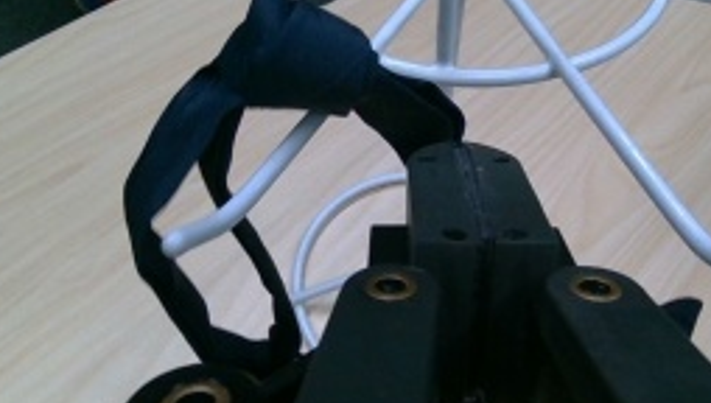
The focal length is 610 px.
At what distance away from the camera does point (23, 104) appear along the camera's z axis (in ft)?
1.30

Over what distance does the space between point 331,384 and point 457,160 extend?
7.1cm

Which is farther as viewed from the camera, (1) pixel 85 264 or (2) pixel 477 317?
(1) pixel 85 264

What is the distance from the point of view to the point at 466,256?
0.283ft

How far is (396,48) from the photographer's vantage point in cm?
42.4

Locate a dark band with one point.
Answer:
(286, 71)

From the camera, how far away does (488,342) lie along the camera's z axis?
0.09m

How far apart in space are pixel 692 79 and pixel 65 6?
141.0cm

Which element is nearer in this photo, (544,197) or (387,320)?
(387,320)

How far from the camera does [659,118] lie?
384mm

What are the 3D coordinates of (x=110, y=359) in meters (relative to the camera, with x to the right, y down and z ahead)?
(-0.115, 0.075, 0.302)

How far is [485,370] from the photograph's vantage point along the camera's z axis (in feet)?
0.29

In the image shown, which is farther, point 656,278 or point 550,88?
point 550,88

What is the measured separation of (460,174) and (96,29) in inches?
15.56

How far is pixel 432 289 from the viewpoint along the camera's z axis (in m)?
0.08

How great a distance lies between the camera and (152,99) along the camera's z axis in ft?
1.31

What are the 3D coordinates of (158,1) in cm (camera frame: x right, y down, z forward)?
(-14.2, -14.6, 45.5)

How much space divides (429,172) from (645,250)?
0.862 feet
